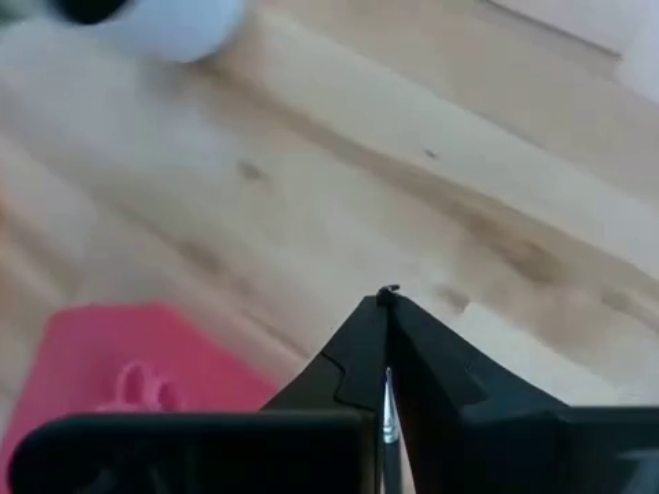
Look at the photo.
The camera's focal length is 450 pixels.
Of the pair the point at x=50, y=317 and the point at x=588, y=34, the one farther out is the point at x=50, y=317.
Depth comparison of the point at x=515, y=313 and the point at x=179, y=159: the farther is the point at x=179, y=159.
Of the point at x=280, y=367 and the point at x=545, y=229, the one nearer the lens is the point at x=545, y=229.
The distance of the point at x=588, y=34 from the point at x=545, y=229 is about four inches.
